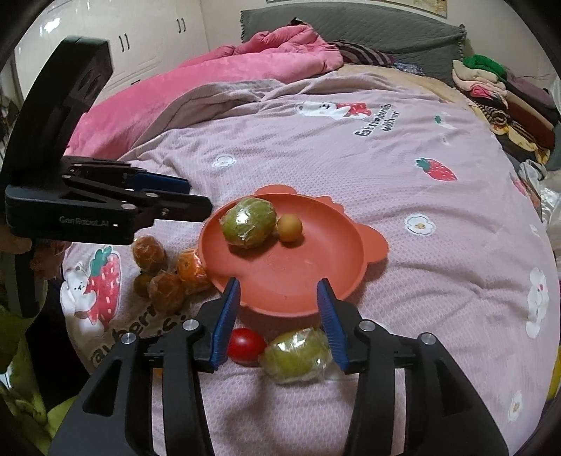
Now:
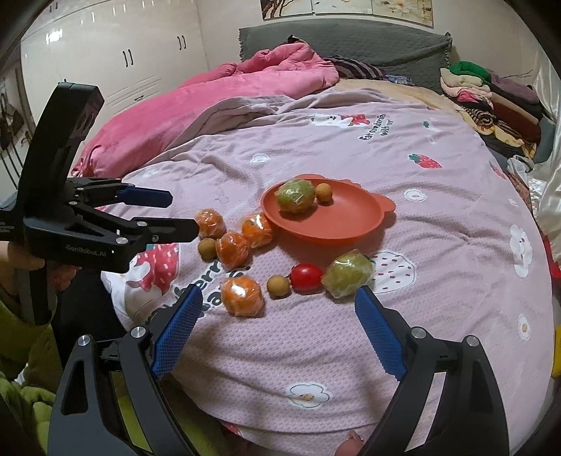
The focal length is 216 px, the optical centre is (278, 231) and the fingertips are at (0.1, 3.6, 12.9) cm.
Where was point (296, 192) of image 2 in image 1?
[245, 221]
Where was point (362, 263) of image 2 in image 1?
[313, 352]
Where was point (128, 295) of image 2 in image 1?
[76, 327]
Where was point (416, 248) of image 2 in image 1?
[407, 314]
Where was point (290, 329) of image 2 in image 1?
[217, 406]
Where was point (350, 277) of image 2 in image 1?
[292, 370]
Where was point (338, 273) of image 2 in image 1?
[278, 361]
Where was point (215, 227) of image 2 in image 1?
[150, 261]
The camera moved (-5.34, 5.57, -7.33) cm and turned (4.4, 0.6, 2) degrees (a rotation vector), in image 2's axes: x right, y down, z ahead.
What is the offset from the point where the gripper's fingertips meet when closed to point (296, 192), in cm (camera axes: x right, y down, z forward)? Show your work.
In image 1: (245, 221)
Lens distortion: small
Corrected for the turn = (245, 221) rotated by (-4.4, -0.6, -2) degrees = (243, 239)
Shift in x = 243 − 296 = -53 px
Pixels from centre = 243 − 278 = -35 px
Depth = (focal length × move right − pixels from centre × move ahead) / shift = (216 × (-5.34) − (-35) × (-7.33)) / (-53) = (-1153.44 − 256.55) / (-53) = -1409.99 / (-53) = 26.6 cm
Right of the camera = (x − centre x) × depth / focal length = (296 − 278) × 26.6 / 216 = 2.2 cm
Down from the camera = (y − centre y) × depth / focal length = (192 − 231) × 26.6 / 216 = -4.8 cm
Offset = (right, down, depth) − fingertips = (2.2, -4.8, 26.6) − (0.1, 3.6, 12.9) = (2.1, -8.4, 13.7) cm
Between the fingers? no
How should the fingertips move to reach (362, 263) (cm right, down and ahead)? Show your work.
In image 1: (313, 352)
Lens distortion: too large to triangulate
Depth by eye ≈ 18.7 cm
Right of the camera ≈ 7.7 cm
Down from the camera ≈ 3.0 cm
Offset = (right, down, depth) − fingertips = (7.7, 3.0, 18.7) − (0.1, 3.6, 12.9) = (7.6, -0.6, 5.8) cm
Between the fingers? no
